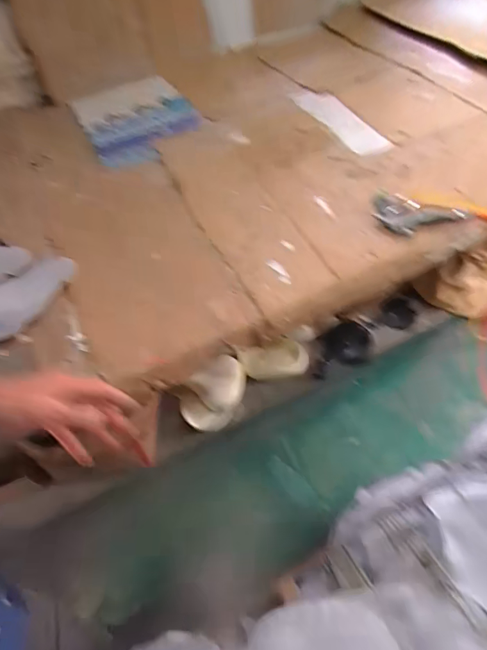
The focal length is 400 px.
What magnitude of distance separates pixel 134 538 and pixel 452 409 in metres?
1.145

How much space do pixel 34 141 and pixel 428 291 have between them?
1.459m

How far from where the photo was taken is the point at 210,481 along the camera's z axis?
1308 millimetres

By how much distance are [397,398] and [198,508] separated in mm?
808

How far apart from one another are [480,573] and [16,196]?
1.384 meters

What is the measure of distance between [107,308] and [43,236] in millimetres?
346

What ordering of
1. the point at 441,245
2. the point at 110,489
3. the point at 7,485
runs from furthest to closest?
the point at 110,489 > the point at 7,485 > the point at 441,245

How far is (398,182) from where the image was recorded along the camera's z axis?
1.141 meters

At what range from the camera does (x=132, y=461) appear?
1153mm

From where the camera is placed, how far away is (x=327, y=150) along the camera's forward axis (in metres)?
1.147

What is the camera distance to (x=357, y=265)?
98.4cm

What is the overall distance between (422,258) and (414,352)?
611mm

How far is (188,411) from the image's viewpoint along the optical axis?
1.321 metres

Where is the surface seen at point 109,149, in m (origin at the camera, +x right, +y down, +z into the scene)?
(-0.453, -0.593, 1.335)

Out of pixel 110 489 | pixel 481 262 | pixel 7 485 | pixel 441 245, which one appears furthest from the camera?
pixel 481 262

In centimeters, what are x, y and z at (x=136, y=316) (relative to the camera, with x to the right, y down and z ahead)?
(-23.6, -1.9, 87.0)

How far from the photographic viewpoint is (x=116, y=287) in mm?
916

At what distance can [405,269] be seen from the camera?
3.322 ft

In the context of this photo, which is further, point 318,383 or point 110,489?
point 318,383

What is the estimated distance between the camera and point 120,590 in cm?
116.3

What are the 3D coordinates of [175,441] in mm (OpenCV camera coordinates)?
(-231, 394, 1340)

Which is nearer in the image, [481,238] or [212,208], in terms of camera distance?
[481,238]

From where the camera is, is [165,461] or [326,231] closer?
[326,231]
